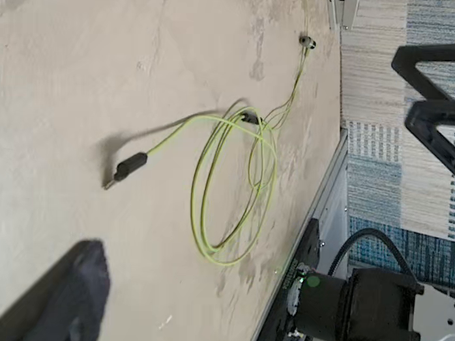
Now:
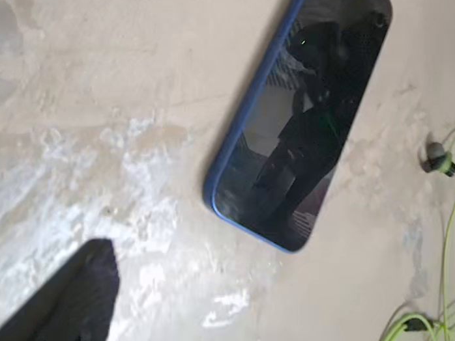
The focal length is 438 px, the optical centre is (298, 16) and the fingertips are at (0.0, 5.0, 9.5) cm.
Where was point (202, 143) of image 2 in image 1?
out of view
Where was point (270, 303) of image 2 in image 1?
[172, 0]
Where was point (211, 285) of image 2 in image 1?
out of view
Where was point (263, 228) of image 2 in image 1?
out of view
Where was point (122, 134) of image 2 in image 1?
out of view
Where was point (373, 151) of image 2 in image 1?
out of view
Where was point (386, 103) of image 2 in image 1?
out of view
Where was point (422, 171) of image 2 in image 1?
out of view
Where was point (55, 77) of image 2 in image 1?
out of view
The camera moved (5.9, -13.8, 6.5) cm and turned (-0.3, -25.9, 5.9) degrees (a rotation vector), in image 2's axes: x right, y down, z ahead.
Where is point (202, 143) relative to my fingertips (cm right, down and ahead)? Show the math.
In image 1: out of view, so can't triangulate
Depth ~ 18.2 cm
Right of the camera ~ -4.0 cm
Down from the camera ~ 4.9 cm
From the fingertips = (right, down, depth) - fingertips = (-4.0, 4.9, 18.2) - (0.0, 5.0, 9.5) = (-4.0, -0.1, 8.7) cm
Would closing now pinch that exact spot? no
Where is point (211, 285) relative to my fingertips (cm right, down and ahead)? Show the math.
In image 1: out of view, so can't triangulate
Depth ~ 18.5 cm
Right of the camera ~ -3.7 cm
Down from the camera ~ 10.7 cm
From the fingertips = (right, down, depth) - fingertips = (-3.7, 10.7, 18.5) - (0.0, 5.0, 9.5) = (-3.7, 5.7, 9.0) cm
Would closing now pinch that exact spot? no
